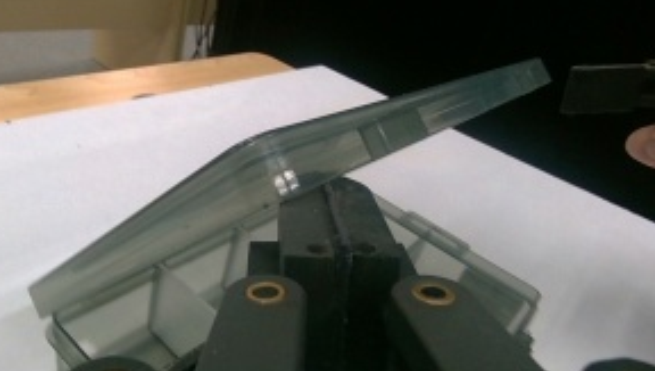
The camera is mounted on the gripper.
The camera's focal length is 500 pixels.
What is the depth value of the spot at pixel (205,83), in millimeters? 545 millimeters from the camera.
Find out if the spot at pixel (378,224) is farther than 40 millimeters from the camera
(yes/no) Yes.
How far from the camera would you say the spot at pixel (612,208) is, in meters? 0.492 meters, roughly.
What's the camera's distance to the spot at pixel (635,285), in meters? It's 0.385 meters away.
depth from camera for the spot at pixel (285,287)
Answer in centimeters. 7.0 centimeters from the camera.
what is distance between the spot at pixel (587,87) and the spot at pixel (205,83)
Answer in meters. I get 0.397 meters.
